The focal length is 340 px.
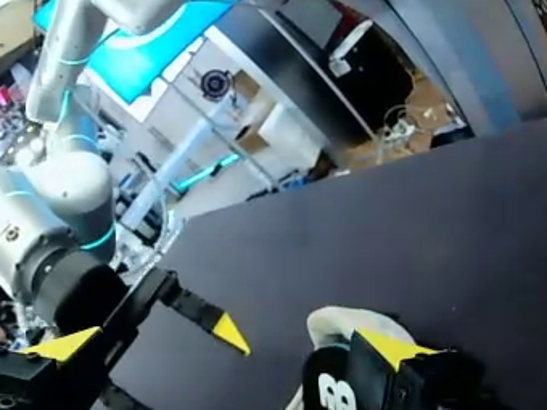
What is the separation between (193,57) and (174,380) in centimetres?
343.5

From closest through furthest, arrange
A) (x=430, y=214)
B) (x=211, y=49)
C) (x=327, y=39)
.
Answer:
(x=430, y=214) → (x=327, y=39) → (x=211, y=49)

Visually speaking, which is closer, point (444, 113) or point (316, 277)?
point (316, 277)

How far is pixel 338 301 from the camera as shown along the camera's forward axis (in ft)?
1.256

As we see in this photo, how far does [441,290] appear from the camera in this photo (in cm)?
29.1

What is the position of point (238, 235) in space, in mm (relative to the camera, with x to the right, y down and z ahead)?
(-73, 65, 720)

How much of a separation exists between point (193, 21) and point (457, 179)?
1.417 m

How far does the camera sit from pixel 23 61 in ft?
15.086

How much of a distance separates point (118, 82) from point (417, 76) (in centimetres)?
202.8

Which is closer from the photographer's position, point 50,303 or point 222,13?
point 50,303

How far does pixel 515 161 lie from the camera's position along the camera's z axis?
30.8 cm

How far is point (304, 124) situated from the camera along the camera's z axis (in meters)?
2.123

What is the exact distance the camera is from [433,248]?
33.2cm

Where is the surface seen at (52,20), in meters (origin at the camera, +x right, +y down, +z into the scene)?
(-0.329, -0.290, 0.385)

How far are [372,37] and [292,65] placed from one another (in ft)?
1.950

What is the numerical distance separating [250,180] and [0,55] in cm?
502.9

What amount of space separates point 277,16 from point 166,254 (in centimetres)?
137.5

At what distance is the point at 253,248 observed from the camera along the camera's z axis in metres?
0.631

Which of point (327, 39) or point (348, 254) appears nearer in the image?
point (348, 254)

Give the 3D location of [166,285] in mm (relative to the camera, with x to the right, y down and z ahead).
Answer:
(-90, 69, 276)

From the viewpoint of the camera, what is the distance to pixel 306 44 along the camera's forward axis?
1.748 metres

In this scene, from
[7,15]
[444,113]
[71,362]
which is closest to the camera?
[71,362]

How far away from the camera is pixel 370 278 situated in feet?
1.219
